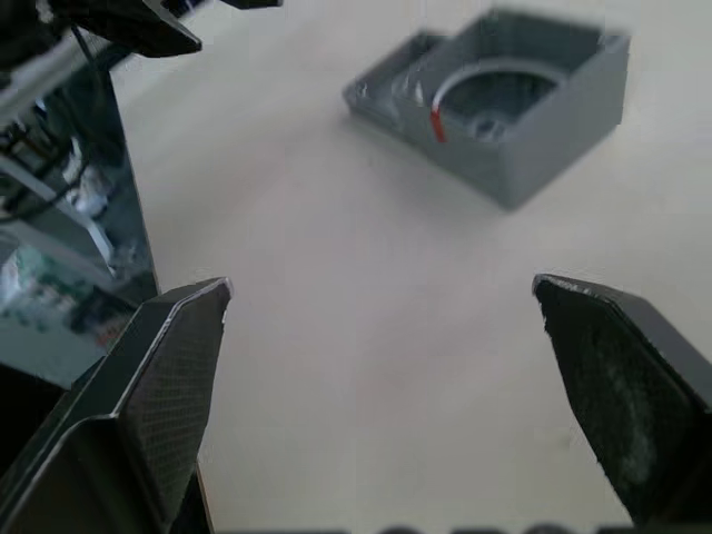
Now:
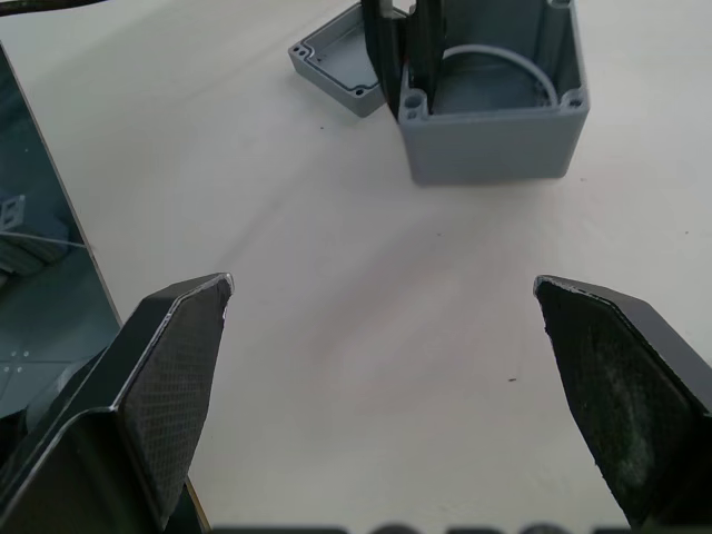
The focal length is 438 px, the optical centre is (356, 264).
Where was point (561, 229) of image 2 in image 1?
[635, 242]
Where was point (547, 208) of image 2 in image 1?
[619, 218]
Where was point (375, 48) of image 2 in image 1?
moved
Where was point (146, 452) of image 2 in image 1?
on the gripper
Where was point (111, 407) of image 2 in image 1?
on the gripper
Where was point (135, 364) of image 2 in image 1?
on the gripper
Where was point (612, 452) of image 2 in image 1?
on the gripper
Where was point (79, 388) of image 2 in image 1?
on the gripper
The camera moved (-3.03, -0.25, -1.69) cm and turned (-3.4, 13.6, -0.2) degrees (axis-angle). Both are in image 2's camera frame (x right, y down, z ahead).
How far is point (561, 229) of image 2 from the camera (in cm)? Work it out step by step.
Match in image 1: (635, 242)
Lens distortion: small
Without the rotation = (635, 242) rotated by (3.4, -13.6, 0.2) degrees = (507, 220)
Disparity in x = 507 − 561 = -54 px
Pixels from centre = 507 − 356 = 151 px
Depth = (focal length × move right − pixels from centre × move ahead) / disparity = (438 × (-3.03) − 151 × (-1.69)) / (-54) = (-1327.14 − (-255.19)) / (-54) = -1071.95 / (-54) = 19.9 cm
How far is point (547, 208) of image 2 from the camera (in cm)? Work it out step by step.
Match in image 1: (619, 218)
Lens distortion: small
Without the rotation = (619, 218) rotated by (3.4, -13.6, 0.2) degrees = (495, 198)
Disparity in x = 495 − 547 = -52 px
Pixels from centre = 495 − 356 = 139 px
Depth = (focal length × move right − pixels from centre × move ahead) / disparity = (438 × (-3.03) − 139 × (-1.69)) / (-52) = (-1327.14 − (-234.91)) / (-52) = -1092.23 / (-52) = 21.0 cm
